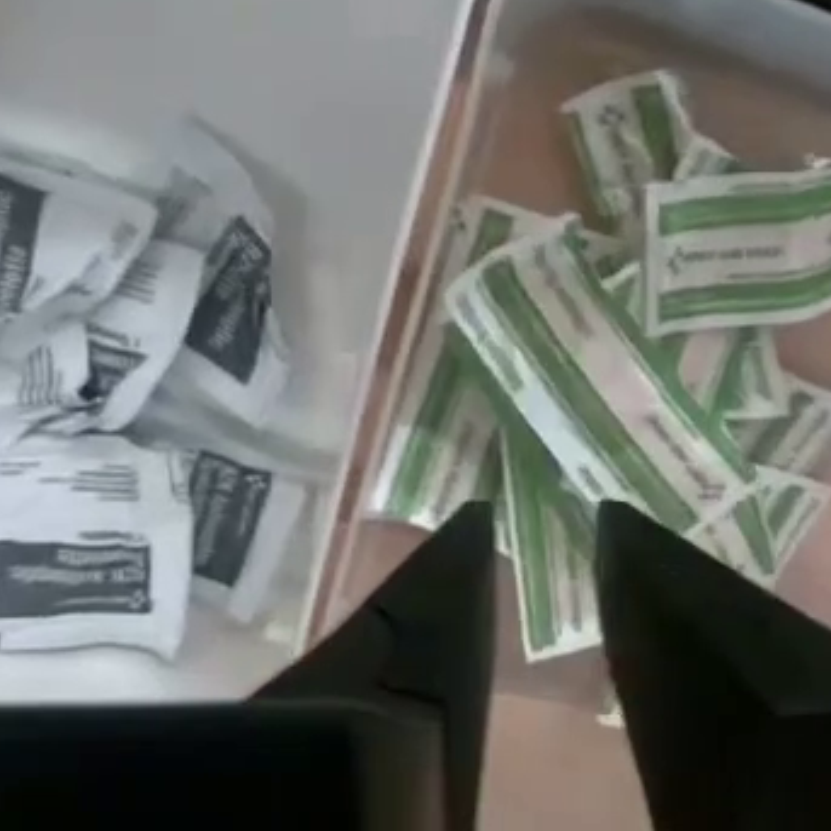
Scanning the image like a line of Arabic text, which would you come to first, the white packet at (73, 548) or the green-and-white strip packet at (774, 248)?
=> the green-and-white strip packet
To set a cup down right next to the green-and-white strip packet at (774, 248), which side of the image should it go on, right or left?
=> right
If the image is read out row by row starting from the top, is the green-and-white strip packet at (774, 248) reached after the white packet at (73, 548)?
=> no
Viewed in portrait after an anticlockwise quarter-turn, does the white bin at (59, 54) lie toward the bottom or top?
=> bottom
